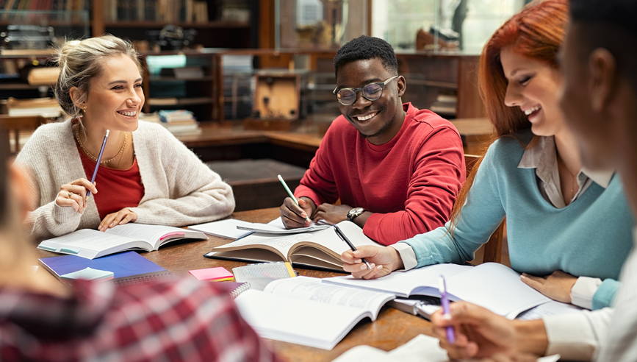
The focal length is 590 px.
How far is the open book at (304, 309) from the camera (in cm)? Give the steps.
Edges: (240, 294), (374, 319)
Physical span ~ 27.1 cm
Span in pixels = sqrt((374 - 240)**2 + (319 - 294)**2) = 136 px
Distance = focal length * physical span / span in pixels = 590 * 27.1 / 136 = 117.6 cm
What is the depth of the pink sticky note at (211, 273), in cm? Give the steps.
Edges: (192, 275), (232, 273)
Physical span ~ 9.9 cm
Span in pixels = sqrt((232 - 192)**2 + (275 - 273)**2) = 40 px
Distance = focal length * physical span / span in pixels = 590 * 9.9 / 40 = 146.0 cm
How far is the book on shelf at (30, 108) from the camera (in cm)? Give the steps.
Edges: (7, 107), (60, 107)
Physical span ~ 36.3 cm
Span in pixels = 60 - 7 = 53 px
Distance = focal length * physical span / span in pixels = 590 * 36.3 / 53 = 404.1 cm
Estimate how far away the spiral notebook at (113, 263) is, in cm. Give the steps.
Edges: (39, 259), (172, 275)
Physical span ~ 34.5 cm
Span in pixels = sqrt((172 - 39)**2 + (275 - 259)**2) = 134 px
Distance = focal length * physical span / span in pixels = 590 * 34.5 / 134 = 151.9 cm
